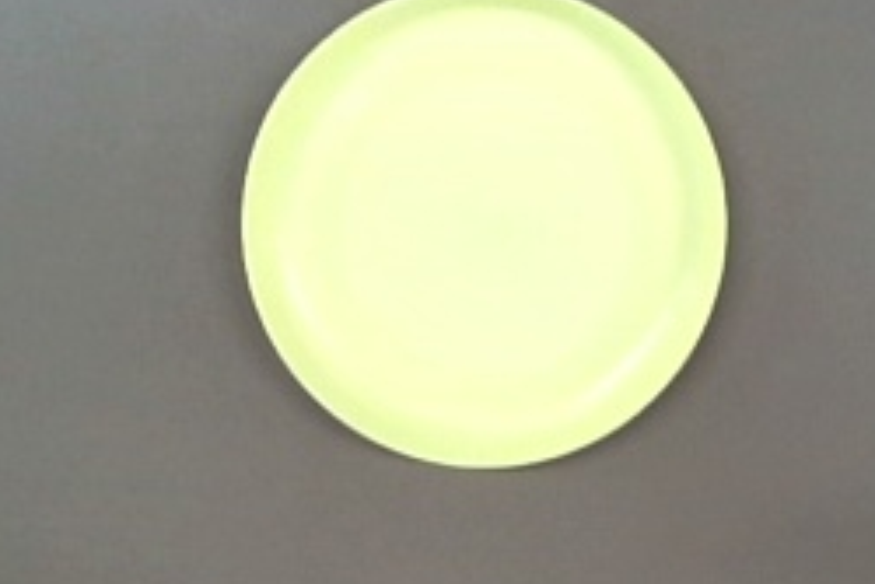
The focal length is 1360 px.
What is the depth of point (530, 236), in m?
0.529
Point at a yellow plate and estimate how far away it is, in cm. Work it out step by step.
Pixel: (484, 225)
Opposite edges: (374, 5), (593, 443)
Span in pixels = sqrt((593 - 374)^2 + (443 - 5)^2) = 490 px
True span: about 18.8 cm
Distance = focal length * true span / span in pixels = 1360 * 18.8 / 490 = 52.2 cm
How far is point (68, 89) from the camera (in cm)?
52.7
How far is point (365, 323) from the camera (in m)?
0.534
